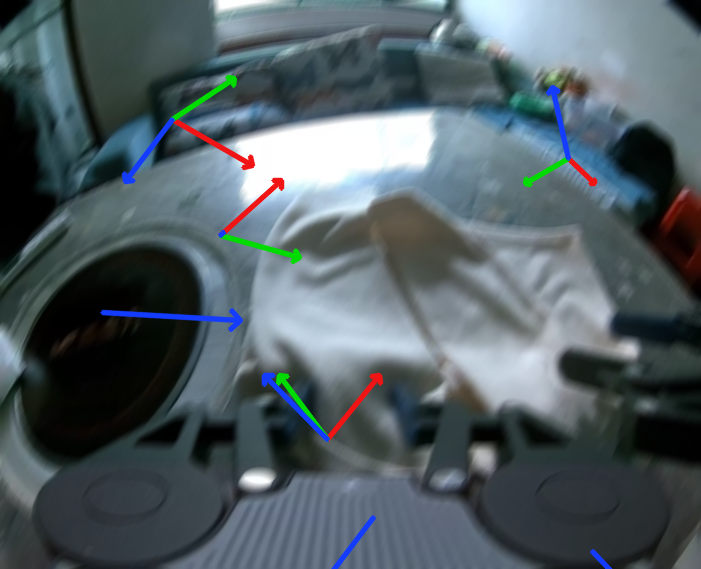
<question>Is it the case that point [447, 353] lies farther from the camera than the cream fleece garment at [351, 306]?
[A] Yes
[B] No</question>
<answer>B</answer>
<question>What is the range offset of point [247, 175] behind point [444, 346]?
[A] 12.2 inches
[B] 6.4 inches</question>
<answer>B</answer>
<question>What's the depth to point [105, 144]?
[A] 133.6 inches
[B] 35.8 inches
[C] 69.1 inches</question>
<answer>B</answer>
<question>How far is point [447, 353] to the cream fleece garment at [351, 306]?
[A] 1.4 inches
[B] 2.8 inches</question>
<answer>B</answer>
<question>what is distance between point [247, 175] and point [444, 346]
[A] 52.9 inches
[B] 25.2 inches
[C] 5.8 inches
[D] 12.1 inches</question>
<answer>D</answer>
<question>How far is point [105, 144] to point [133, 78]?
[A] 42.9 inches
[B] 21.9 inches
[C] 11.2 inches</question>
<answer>B</answer>
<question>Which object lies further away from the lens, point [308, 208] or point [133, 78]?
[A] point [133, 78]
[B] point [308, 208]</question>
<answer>A</answer>
